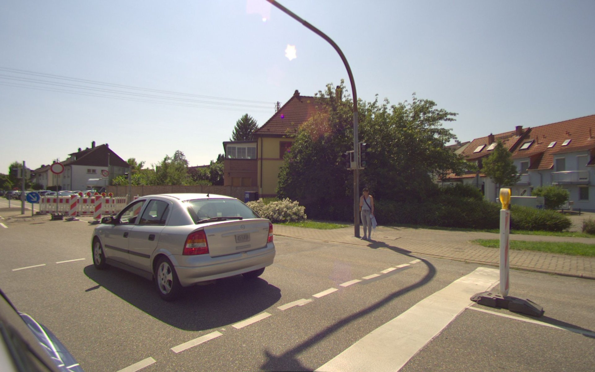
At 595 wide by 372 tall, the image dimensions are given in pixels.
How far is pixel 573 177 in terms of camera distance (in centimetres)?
2977

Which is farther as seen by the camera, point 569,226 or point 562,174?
point 562,174

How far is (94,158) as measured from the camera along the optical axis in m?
59.1

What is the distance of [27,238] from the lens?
9.82 m

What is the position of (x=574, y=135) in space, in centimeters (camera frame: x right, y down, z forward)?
(2976, -512, 3266)

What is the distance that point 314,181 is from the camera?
17819 mm

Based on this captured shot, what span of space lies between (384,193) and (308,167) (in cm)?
464

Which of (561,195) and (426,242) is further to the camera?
(561,195)

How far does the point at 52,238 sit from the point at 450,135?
20744 millimetres

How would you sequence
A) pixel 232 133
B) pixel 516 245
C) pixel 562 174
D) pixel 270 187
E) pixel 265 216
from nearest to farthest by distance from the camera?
pixel 265 216, pixel 516 245, pixel 270 187, pixel 562 174, pixel 232 133

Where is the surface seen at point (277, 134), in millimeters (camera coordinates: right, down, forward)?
(-1337, -4331, 27083)

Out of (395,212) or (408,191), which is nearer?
(395,212)

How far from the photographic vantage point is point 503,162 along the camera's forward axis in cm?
2728

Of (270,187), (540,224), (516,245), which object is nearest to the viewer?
(516,245)

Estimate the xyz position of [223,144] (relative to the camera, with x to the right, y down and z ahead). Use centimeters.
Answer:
(-618, -349, 2770)

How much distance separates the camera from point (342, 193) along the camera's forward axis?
58.4ft

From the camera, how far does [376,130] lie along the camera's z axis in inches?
712

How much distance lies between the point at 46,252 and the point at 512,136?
1915 inches

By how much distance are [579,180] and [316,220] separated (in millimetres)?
28170

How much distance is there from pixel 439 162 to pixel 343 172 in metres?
5.61

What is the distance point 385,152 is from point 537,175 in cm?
2667

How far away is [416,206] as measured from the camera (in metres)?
16.0

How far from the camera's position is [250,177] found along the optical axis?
2814cm
